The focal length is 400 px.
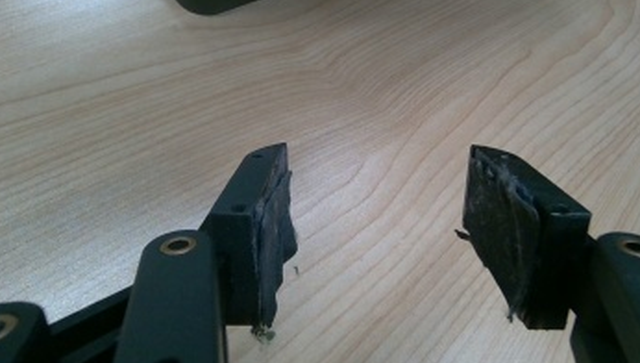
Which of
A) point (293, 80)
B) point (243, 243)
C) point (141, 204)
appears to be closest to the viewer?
point (243, 243)

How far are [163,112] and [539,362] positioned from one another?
0.18m

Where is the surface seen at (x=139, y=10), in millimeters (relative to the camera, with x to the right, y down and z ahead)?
(-77, -74, 172)

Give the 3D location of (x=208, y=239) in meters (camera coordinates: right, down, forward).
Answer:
(-0.021, 0.011, 0.075)

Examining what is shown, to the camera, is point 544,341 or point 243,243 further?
point 544,341

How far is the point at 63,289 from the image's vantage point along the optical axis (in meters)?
0.12

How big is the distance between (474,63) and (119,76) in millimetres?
181

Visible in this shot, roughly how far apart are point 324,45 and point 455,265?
0.12m

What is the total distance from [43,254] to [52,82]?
64 mm

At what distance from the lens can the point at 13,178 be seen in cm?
13.1

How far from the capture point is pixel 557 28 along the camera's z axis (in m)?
0.27

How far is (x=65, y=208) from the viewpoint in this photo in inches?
5.17

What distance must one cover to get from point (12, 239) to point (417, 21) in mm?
210

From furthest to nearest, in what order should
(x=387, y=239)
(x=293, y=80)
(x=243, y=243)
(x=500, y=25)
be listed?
(x=500, y=25), (x=293, y=80), (x=387, y=239), (x=243, y=243)

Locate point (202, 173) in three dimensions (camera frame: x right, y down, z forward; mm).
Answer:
(-43, -3, 150)

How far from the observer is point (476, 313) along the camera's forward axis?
6.19 inches

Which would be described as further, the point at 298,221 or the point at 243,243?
the point at 298,221

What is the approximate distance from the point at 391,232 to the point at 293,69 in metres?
0.09

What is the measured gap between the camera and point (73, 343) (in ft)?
0.22

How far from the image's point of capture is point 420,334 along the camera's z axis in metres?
0.15

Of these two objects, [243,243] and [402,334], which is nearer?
[243,243]

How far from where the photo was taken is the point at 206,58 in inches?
6.75

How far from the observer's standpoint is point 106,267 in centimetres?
12.8
